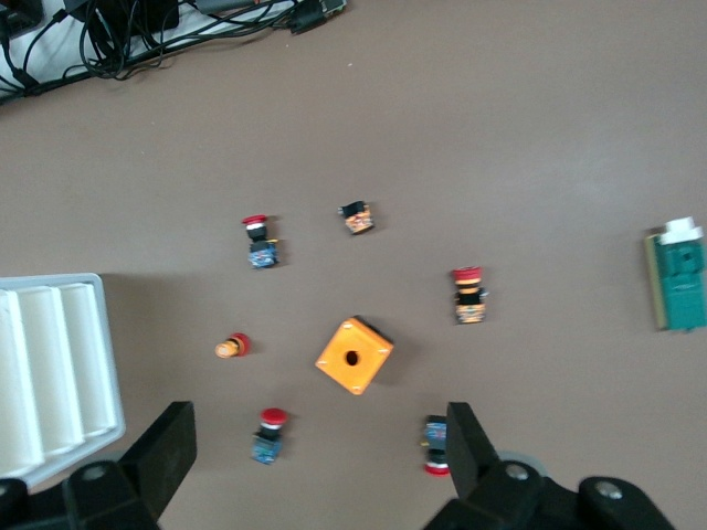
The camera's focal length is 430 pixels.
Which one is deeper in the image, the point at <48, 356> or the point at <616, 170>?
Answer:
The point at <48, 356>
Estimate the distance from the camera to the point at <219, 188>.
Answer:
About 27.0 inches
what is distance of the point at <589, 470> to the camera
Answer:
About 22.9 inches
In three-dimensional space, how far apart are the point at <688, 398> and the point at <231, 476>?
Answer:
About 26.8 inches
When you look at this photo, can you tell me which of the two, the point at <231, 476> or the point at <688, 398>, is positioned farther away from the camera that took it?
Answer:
The point at <231, 476>
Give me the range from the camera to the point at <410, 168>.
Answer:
About 24.3 inches
